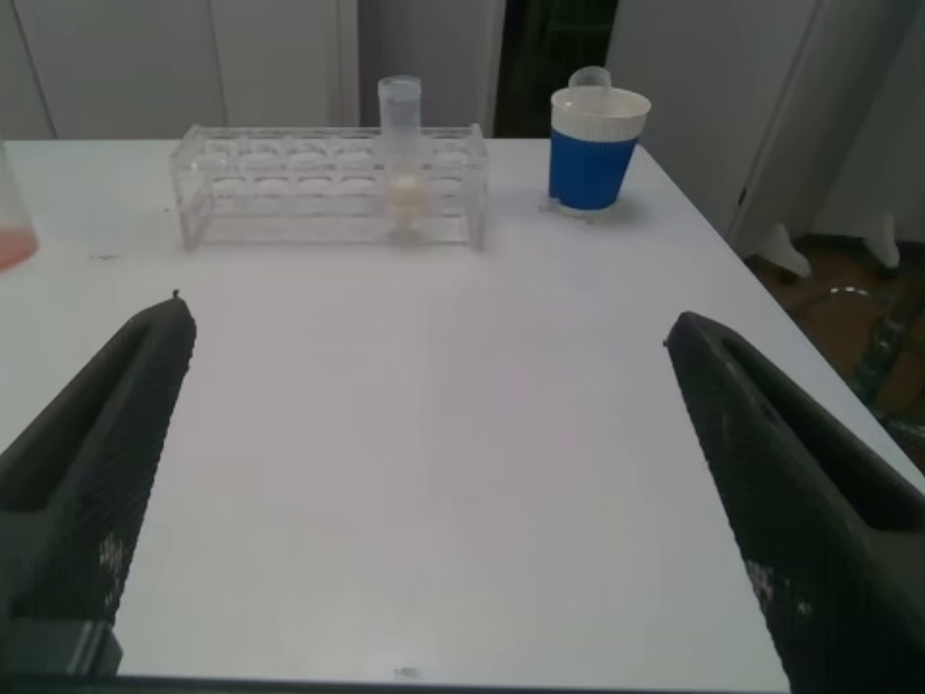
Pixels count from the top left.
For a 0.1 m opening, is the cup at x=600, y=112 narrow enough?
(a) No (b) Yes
(b) Yes
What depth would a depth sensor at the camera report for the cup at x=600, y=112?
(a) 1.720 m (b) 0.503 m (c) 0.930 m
(b) 0.503 m
